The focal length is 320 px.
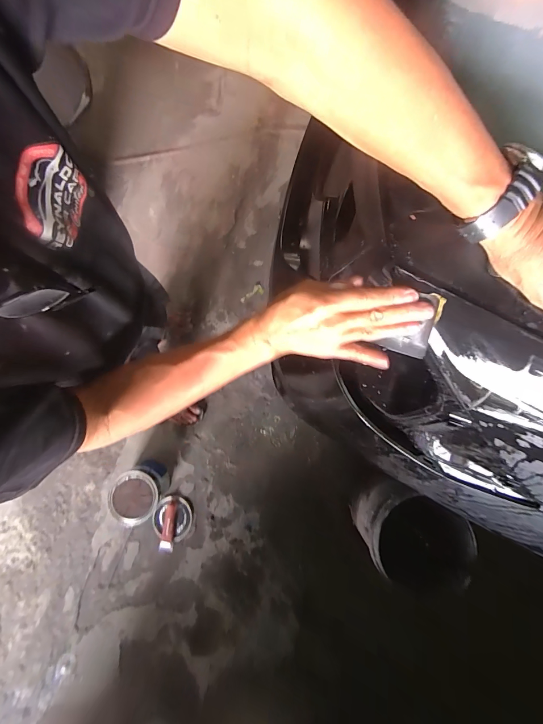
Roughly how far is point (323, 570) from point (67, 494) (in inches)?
38.26

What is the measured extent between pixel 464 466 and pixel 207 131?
182.0 cm

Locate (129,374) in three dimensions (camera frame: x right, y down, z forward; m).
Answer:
(-0.162, 0.013, 0.355)

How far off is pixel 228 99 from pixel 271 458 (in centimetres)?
180.5

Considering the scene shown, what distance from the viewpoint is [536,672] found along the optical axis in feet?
4.305

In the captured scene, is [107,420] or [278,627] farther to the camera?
[278,627]

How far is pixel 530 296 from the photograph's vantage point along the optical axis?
0.285 m

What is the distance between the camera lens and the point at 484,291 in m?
0.314

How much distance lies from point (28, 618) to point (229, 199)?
67.99 inches

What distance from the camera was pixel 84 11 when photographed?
0.465 feet

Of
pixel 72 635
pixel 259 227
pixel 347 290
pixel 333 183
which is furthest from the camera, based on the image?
pixel 259 227

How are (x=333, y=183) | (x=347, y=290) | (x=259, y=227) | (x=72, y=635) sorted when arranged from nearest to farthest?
(x=347, y=290) → (x=333, y=183) → (x=72, y=635) → (x=259, y=227)

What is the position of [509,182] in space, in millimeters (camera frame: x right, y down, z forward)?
(180, -138, 244)

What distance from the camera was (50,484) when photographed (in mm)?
1193

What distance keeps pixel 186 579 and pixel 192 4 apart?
57.09 inches

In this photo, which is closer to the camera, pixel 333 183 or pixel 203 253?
pixel 333 183

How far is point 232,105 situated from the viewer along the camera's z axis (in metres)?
1.573

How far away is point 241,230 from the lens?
4.645 ft

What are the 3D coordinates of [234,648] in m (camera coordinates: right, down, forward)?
(-0.126, 0.917, 1.111)

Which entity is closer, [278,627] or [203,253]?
[278,627]

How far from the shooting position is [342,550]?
1224 mm

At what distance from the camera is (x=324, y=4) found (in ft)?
0.516

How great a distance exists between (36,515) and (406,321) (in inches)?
55.15
